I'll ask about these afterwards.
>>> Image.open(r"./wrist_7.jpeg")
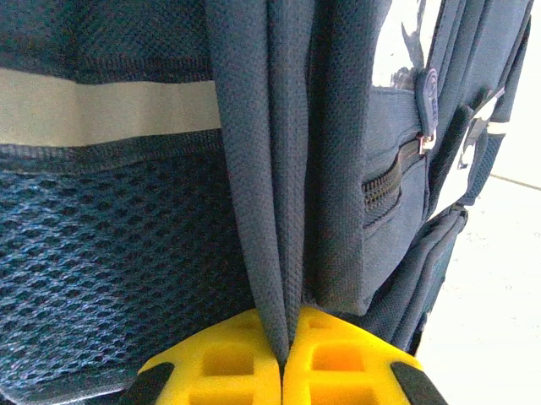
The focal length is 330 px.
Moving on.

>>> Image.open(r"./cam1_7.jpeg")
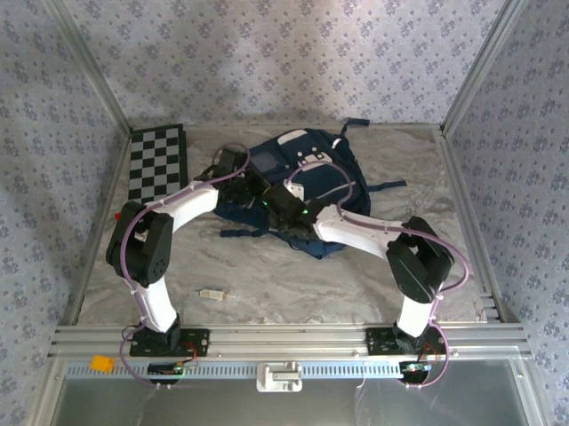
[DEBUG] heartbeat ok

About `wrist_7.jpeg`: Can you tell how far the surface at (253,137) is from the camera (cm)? 5.6
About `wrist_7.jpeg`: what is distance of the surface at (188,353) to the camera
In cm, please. 6.7
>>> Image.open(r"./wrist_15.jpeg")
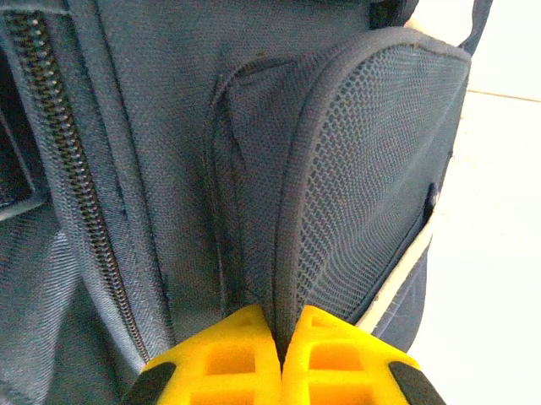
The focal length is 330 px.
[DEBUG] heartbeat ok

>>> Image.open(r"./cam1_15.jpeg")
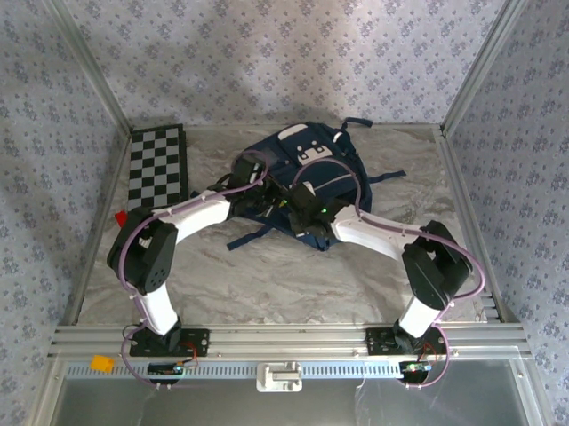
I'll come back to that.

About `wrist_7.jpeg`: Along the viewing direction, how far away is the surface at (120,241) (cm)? 7.2
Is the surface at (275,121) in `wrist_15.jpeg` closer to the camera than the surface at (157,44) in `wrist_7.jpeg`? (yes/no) no
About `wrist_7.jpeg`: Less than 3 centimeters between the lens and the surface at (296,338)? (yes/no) no
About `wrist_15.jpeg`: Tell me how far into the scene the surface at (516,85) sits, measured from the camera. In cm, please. 56.9
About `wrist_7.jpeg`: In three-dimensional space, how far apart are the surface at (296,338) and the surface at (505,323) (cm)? 65.5
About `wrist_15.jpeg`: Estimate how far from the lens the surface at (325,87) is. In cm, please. 7.6
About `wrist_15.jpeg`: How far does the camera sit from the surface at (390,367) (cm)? 6.1
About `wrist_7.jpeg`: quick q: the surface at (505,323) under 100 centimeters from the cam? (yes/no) yes
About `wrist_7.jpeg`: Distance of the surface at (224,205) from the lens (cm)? 8.1
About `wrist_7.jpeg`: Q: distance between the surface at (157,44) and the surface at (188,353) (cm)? 6.0
